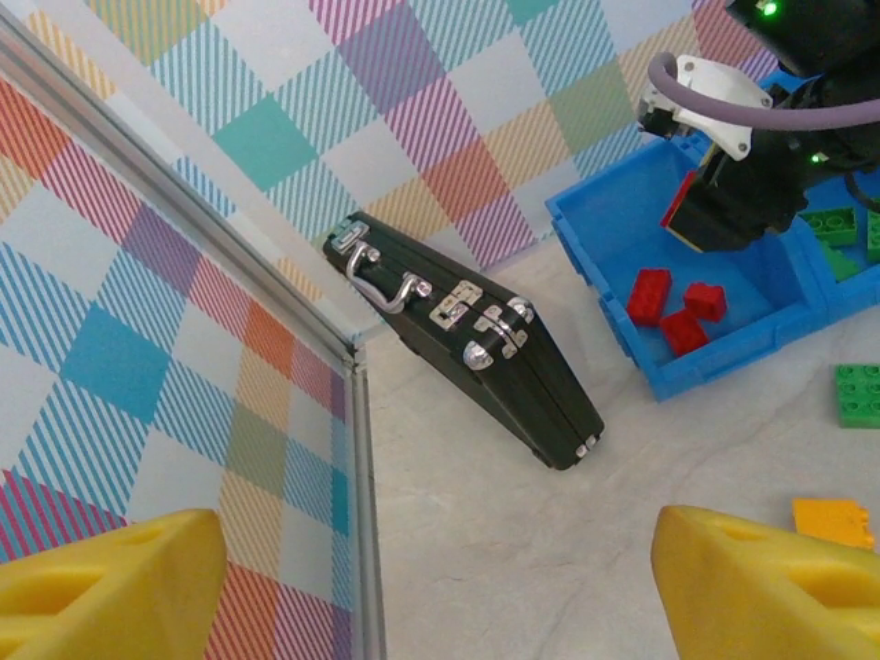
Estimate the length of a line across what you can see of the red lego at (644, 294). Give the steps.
True size: about 3.4 cm
Endpoints: (633, 291), (665, 301)
Apparent size = sqrt((665 - 633)^2 + (301 - 291)^2) = 34 px
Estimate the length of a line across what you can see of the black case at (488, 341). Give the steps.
True size: about 33.5 cm
Endpoints: (346, 220), (599, 436)
Apparent size = sqrt((599 - 346)^2 + (436 - 220)^2) = 333 px
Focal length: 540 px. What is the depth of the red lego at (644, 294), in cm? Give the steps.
Depth = focal length * true size / apparent size = 540 * 3.4 / 34 = 54.0 cm
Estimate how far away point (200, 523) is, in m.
0.085
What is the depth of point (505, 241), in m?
0.766
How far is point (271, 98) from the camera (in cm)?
59.0
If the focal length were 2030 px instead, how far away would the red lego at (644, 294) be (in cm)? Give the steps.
Depth = focal length * true size / apparent size = 2030 * 3.4 / 34 = 203.0 cm
